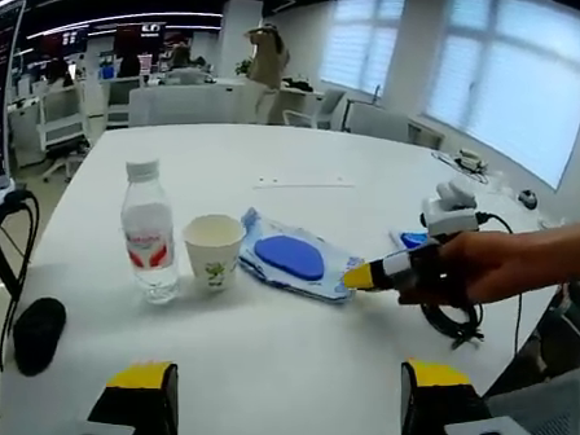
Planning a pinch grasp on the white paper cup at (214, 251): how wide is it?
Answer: about 60 mm
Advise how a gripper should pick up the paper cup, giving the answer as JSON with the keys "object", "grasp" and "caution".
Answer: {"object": "paper cup", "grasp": "close gently on opposite sides of the cup and keep it upright", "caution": "do not squeeze hard, as the paper can crumple and any contents could spill"}
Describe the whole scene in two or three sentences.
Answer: A large white table in a bright office holds a clear plastic bottle, a paper cup, a soft pack with a blue oval lid and some cables. A hand reaches in from the right holding a black device with a yellow tip near the pack. Behind the table are chairs, desks, a standing person and windows with blinds.
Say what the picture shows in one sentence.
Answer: The picture shows a white office table with several everyday items on it as a hand holds a yellow-tipped device beside a soft pack with a blue lid.
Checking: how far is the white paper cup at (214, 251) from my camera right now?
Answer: about 288 mm
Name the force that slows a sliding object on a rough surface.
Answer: Friction
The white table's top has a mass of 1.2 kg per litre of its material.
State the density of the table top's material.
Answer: The table top's material has a density of 1.2 kg per litre.
